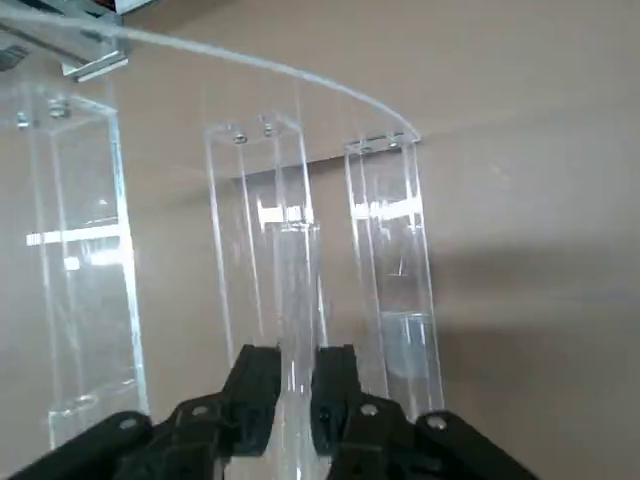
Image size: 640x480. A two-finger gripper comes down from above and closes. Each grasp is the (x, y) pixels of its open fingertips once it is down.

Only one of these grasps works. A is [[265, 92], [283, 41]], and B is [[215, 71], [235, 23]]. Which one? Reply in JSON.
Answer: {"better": "A", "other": "misses"}

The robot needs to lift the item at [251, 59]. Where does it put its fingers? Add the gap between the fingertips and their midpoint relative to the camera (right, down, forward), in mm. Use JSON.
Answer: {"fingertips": [[264, 82], [274, 49]], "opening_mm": 27, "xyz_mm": [-43, -145, 313]}

